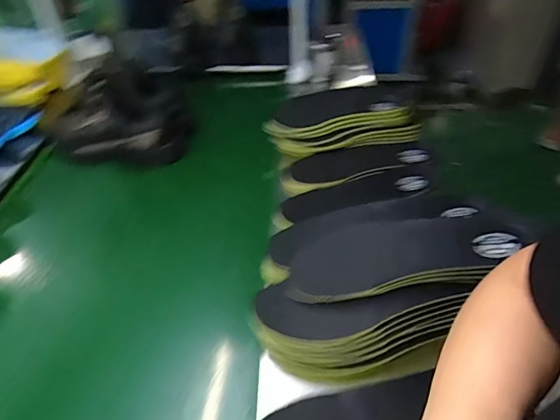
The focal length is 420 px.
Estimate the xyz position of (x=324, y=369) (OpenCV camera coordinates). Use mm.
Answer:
(55, 197, 518)

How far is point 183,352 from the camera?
28.07 inches

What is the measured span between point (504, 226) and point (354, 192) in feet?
0.960

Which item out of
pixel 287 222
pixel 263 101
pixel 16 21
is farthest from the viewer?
pixel 16 21

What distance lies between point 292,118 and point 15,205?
759 millimetres

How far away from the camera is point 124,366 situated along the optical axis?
66.9 centimetres

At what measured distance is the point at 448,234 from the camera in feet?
1.645

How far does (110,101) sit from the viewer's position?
2.853 ft

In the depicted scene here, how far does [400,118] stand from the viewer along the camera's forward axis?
84.2 cm

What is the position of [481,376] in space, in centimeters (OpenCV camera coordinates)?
(13.4, 11.0, 27.8)

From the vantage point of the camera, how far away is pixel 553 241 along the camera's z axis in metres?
0.481

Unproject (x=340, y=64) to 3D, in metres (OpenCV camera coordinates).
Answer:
(0.168, -0.409, 1.167)

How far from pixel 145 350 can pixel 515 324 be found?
586mm

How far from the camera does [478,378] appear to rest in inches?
10.98

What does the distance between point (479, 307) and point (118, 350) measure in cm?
57.9

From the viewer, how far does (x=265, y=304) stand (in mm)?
550

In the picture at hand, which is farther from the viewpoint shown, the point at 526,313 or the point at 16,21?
the point at 16,21

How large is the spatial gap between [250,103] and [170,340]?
766 mm

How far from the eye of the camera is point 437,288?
19.36 inches

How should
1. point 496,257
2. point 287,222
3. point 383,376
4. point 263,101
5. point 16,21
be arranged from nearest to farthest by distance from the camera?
point 496,257
point 383,376
point 287,222
point 263,101
point 16,21

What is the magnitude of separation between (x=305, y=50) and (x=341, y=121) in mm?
354

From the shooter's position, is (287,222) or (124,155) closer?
(287,222)

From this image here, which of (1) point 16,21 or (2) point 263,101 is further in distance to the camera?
(1) point 16,21
